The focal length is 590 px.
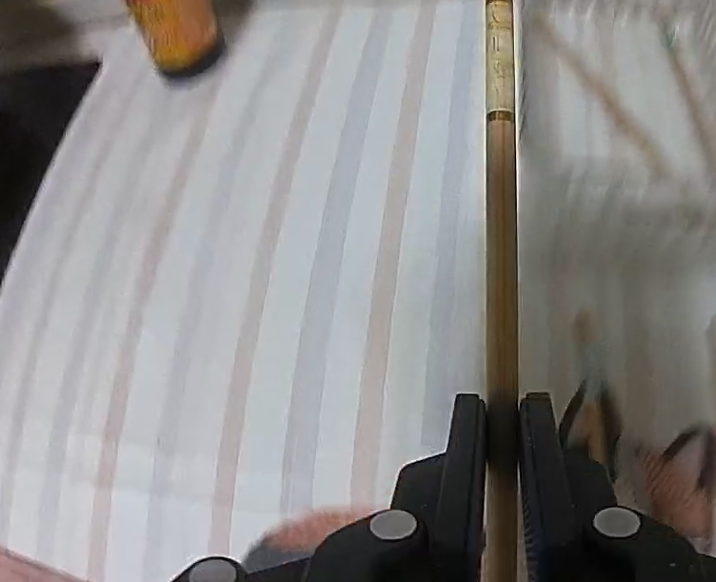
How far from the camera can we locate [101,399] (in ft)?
1.134

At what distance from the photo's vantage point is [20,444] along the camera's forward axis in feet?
1.122

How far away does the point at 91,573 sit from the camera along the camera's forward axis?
30.0 centimetres

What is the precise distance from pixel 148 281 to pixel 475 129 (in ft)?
0.805

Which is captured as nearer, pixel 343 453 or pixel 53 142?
pixel 343 453

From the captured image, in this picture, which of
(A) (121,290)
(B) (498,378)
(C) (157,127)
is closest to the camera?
(B) (498,378)

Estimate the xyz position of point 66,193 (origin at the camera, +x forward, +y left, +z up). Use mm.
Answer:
(424, 238, 72)

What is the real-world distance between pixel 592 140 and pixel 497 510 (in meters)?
0.317

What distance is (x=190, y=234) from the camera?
0.385 m

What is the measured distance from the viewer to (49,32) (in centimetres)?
53.2

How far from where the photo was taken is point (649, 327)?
1.006ft

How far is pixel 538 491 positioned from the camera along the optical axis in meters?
0.082

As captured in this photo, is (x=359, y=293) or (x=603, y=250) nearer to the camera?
(x=603, y=250)

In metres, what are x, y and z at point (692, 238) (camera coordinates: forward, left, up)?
(0.272, -0.176, 0.027)

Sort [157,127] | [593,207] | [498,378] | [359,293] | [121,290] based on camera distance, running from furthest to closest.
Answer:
[157,127] > [121,290] > [359,293] > [593,207] > [498,378]

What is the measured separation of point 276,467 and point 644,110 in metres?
0.344

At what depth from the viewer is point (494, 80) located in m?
0.131

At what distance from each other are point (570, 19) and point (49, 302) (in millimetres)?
459

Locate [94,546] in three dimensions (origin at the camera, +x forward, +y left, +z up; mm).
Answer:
(307, 167, -152)

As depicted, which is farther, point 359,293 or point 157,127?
point 157,127

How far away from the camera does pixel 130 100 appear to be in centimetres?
45.6

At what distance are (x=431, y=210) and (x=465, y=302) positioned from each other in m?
0.066

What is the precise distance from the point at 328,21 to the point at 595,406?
0.369 meters
